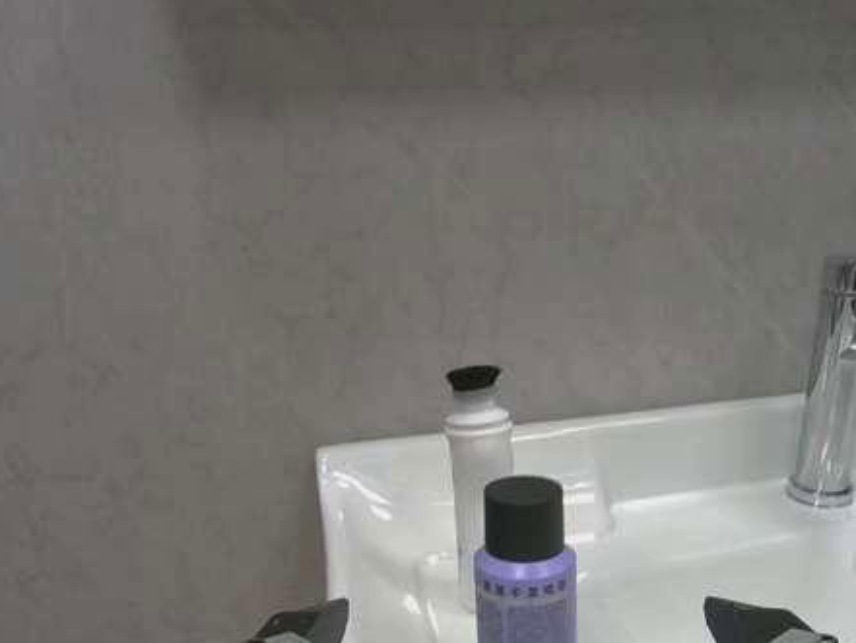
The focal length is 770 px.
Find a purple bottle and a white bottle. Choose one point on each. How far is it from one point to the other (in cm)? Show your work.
Purple bottle: at (525, 566), depth ≈ 31.8 cm
White bottle: at (480, 457), depth ≈ 44.2 cm
Gap across the image ≈ 4.6 cm
Depth gap = 44.2 − 31.8 = 12.4 cm
Straight-line distance = √(gap across the image² + depth gap²) = √(4.6² + 12.4²) = 13.2 cm
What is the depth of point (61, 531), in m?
0.557
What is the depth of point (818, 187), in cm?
62.4
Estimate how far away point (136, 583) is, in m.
0.580
